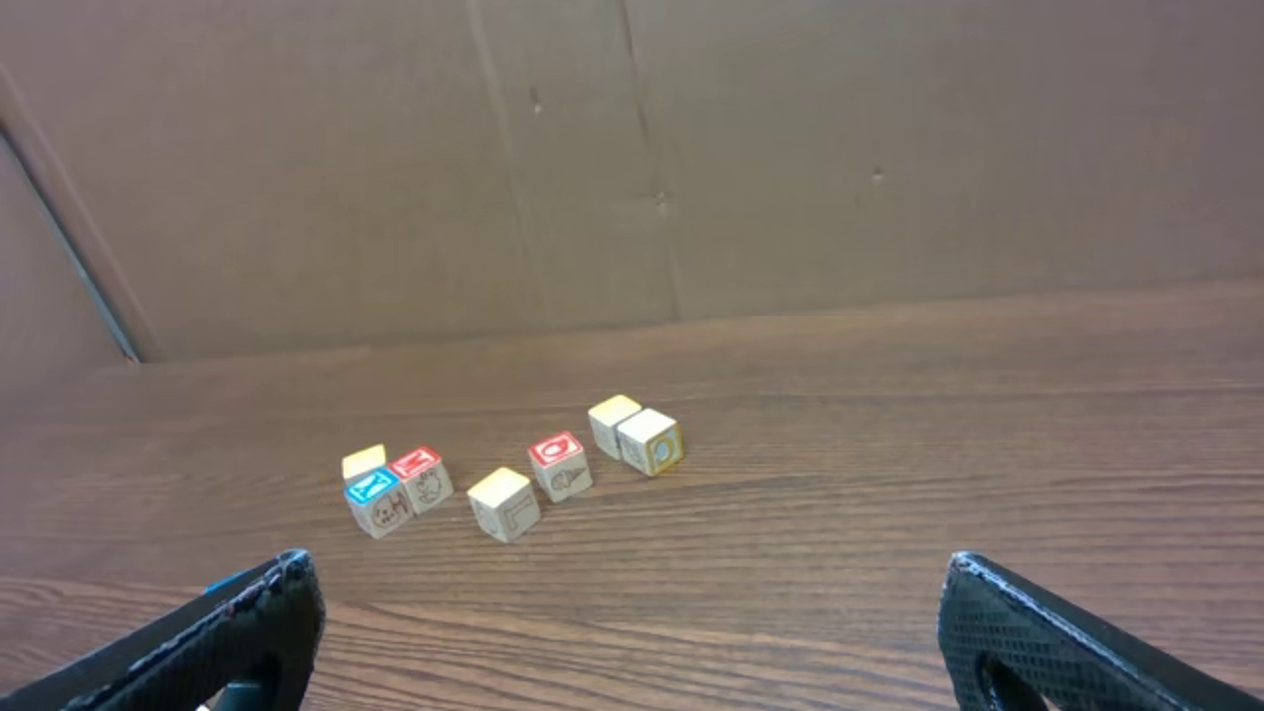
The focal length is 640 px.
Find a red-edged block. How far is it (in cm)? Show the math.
Location: (419, 471)
Endpoints: (408, 452), (439, 503)
Size in pixels = sqrt((439 - 408)^2 + (503 - 452)^2) = 60 px
True size: about 4.2 cm
Depth = focal length * true size / size in pixels = 640 * 4.2 / 60 = 44.8 cm
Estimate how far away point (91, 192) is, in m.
0.82
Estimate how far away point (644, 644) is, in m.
0.31
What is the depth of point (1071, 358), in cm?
45.1
